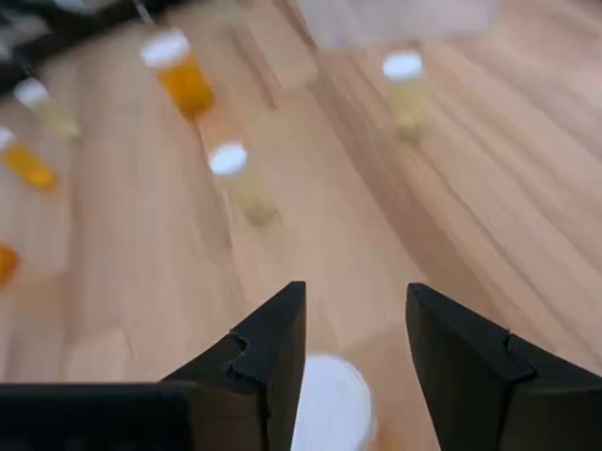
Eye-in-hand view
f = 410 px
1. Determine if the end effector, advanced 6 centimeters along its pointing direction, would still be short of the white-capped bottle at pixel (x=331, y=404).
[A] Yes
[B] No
[B]
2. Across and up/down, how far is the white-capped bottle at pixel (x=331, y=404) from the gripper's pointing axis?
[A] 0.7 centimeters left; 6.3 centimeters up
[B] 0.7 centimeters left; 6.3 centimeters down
[B]
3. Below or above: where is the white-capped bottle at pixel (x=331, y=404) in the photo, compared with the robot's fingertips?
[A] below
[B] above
[A]
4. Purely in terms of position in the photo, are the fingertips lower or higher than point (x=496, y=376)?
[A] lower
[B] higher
[B]
